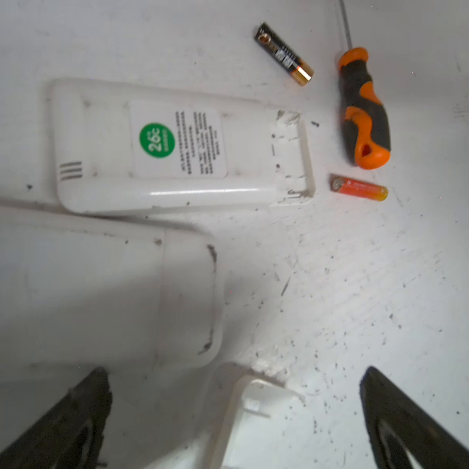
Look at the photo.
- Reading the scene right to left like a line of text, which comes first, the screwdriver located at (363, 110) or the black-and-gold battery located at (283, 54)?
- the screwdriver
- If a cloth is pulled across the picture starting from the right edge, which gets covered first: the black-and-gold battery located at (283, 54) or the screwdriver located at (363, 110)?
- the screwdriver
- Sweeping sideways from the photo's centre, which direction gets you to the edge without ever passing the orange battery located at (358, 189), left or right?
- left
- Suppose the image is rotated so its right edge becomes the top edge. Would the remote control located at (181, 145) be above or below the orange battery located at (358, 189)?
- below
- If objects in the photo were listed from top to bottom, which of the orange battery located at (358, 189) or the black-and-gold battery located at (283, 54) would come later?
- the orange battery
